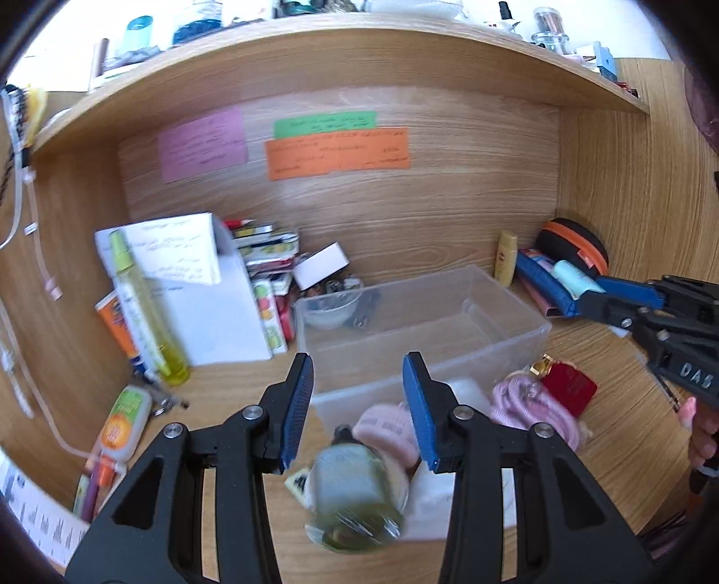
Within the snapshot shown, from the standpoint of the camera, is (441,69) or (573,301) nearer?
(441,69)

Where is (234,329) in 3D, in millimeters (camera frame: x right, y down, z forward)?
(-159, 50, 326)

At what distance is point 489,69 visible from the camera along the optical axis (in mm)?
240

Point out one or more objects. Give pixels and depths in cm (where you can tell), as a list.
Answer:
- red pouch (569,387): 22.6 cm
- yellow spray bottle (144,310): 25.5 cm
- clear plastic bin (508,342)
- blurred green glass pump bottle (357,503)

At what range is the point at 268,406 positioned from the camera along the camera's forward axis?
3.15 inches

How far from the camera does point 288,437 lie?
0.071 meters

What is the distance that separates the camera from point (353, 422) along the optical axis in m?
0.234

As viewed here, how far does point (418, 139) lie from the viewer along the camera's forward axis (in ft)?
1.187

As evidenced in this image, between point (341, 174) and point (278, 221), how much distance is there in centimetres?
11.7

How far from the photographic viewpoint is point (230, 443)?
0.197 feet

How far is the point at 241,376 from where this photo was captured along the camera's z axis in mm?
321

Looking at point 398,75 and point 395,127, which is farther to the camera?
point 395,127

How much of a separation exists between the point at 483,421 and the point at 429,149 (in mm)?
399

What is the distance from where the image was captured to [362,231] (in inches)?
16.54

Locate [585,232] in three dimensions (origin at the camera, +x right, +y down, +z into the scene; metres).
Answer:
(0.366, -0.095, 0.330)

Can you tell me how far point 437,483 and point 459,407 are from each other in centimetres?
13.1

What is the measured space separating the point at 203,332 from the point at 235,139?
0.271 meters

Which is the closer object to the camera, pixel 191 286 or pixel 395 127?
pixel 191 286
